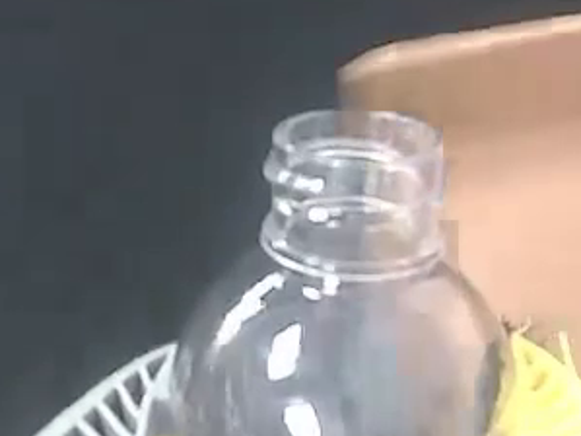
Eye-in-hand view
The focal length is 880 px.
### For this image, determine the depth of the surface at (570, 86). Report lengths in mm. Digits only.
303

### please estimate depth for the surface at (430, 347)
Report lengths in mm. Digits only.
102

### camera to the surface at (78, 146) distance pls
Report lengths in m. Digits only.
0.352

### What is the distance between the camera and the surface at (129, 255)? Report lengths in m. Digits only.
0.325

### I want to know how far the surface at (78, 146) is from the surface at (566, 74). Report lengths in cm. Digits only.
18.6

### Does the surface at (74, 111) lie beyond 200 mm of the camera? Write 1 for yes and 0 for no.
1

